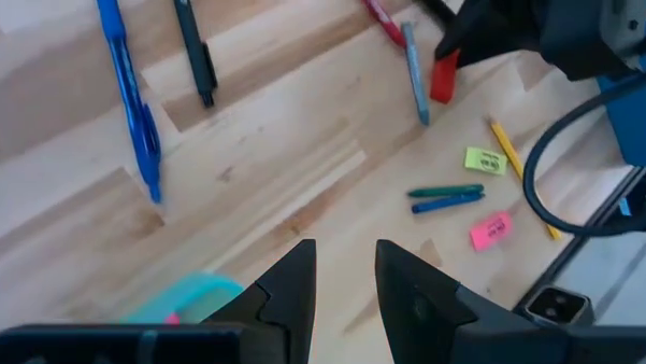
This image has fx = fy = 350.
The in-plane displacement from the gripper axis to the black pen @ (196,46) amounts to 0.089 metres left and 0.070 metres up.
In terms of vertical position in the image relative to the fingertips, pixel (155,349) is further down.
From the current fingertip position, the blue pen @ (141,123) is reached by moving 0.118 metres left, 0.026 metres up and 0.114 metres forward.
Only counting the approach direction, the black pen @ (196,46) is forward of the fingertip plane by 0.143 metres.
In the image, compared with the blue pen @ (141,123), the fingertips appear lower.
